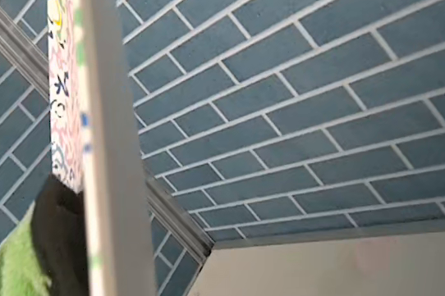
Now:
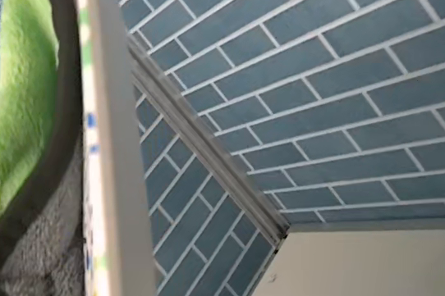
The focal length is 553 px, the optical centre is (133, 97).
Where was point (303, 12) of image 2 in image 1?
[201, 42]
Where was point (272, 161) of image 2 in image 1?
[193, 181]
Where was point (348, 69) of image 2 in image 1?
[246, 93]
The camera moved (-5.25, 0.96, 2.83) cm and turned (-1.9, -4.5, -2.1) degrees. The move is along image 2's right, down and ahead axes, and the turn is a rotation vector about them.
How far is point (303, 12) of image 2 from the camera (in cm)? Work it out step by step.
In image 1: (201, 42)
Lens distortion: small, but non-square pixels can throw off triangulation
Depth by eye ≈ 59.8 cm
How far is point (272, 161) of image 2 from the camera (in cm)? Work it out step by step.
In image 1: (193, 181)
Lens distortion: small, but non-square pixels can throw off triangulation
Depth by eye ≈ 81.8 cm
